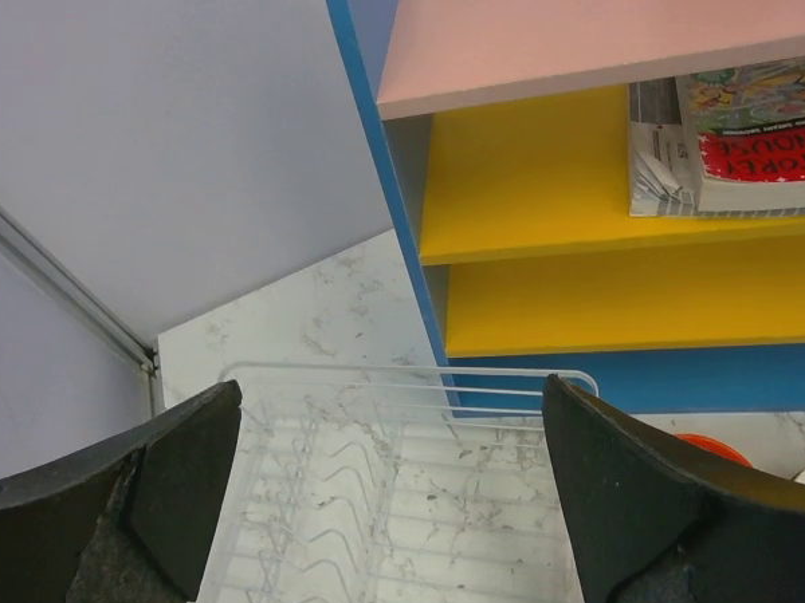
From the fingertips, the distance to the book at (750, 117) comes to 14.4 inches.
